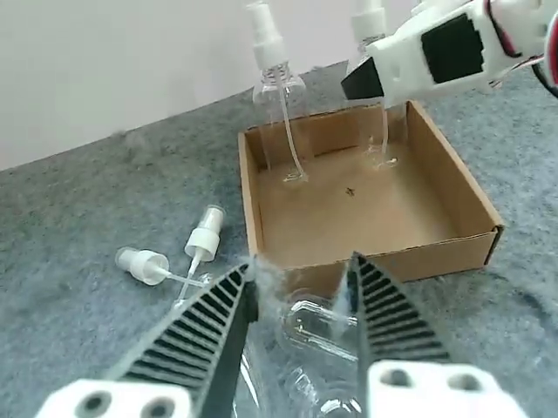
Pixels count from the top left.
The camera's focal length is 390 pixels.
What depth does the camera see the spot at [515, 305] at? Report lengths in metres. 0.309
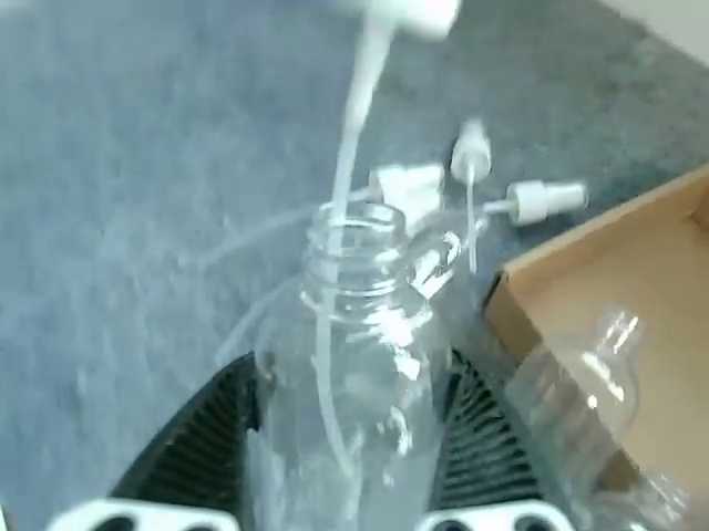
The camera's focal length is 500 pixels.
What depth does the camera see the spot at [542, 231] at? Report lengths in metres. 0.287
